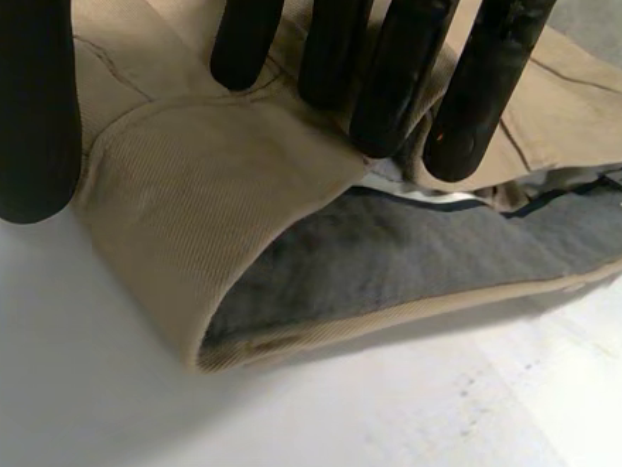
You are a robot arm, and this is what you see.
Prompt: i need the depth for the surface at (552, 344)
a. 0.200 meters
b. 0.119 meters
c. 0.336 meters
Response: a

Prompt: I need to know which is nearer the camera, the surface at (310, 385) or the surface at (16, 443).
a. the surface at (16, 443)
b. the surface at (310, 385)
Response: a

Prompt: Depth check: is the surface at (99, 307) in front of the surface at (399, 456) from the camera's point of view?
a. No
b. Yes
Response: b

Prompt: What's the distance to the surface at (277, 312) from the camera position?
a. 0.034 meters
b. 0.067 meters
c. 0.133 meters
Response: c

Prompt: Please compute the straight-line distance between the surface at (277, 312) and the surface at (88, 405).
a. 0.169 meters
b. 0.049 meters
c. 0.091 meters
d. 0.026 meters
Response: b

Prompt: Straight-line distance, the surface at (552, 344) to the surface at (399, 456)?
a. 0.094 meters
b. 0.048 meters
Response: a

Prompt: If I'm looking through this camera, how far away is the surface at (88, 405)?
a. 0.041 meters
b. 0.097 meters
c. 0.064 meters
Response: b

